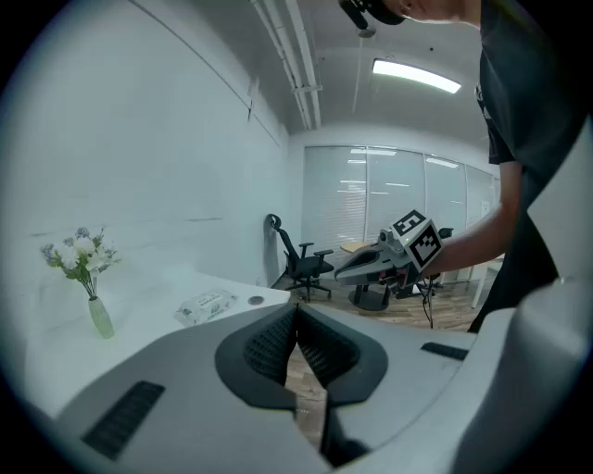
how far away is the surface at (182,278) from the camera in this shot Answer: Approximately 0.6 m
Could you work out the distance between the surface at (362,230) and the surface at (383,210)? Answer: Approximately 0.5 m
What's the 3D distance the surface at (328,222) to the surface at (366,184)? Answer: Approximately 1.0 m
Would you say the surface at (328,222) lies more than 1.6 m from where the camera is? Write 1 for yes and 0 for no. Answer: 1
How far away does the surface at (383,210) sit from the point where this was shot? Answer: Approximately 2.3 m
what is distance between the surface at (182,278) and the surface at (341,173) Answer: Approximately 2.6 m
